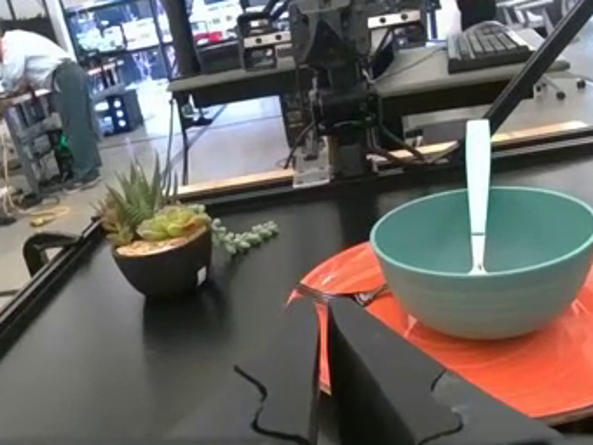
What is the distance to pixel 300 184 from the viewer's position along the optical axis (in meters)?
0.790

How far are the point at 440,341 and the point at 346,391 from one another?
1.065 feet

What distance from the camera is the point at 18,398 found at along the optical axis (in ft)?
1.439

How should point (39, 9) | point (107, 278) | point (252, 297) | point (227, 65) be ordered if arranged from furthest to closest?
point (39, 9)
point (227, 65)
point (107, 278)
point (252, 297)

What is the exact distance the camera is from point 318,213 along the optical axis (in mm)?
704

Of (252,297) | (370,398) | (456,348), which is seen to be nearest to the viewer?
(370,398)

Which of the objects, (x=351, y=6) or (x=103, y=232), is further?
(x=103, y=232)

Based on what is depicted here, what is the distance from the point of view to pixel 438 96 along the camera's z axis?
1094 millimetres

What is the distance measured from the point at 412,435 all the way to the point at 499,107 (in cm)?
73.6

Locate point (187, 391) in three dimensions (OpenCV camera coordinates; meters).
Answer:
(-0.080, 0.124, 0.410)

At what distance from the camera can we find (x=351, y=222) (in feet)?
2.163

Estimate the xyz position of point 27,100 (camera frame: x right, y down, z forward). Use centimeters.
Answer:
(-213.9, -96.8, 438.3)

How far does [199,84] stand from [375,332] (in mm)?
1187

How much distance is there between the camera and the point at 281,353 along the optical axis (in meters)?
0.080

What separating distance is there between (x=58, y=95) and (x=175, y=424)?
14.741 ft

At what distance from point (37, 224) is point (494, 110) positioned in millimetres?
3773

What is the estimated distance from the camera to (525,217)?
433 mm

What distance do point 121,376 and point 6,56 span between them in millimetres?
4542

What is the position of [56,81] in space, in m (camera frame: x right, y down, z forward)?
(-1.863, -1.096, 4.302)

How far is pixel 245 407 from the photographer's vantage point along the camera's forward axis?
0.210 ft

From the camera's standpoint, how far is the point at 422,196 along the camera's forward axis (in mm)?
696

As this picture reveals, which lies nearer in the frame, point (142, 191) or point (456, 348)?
point (456, 348)

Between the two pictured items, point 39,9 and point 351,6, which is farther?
point 39,9
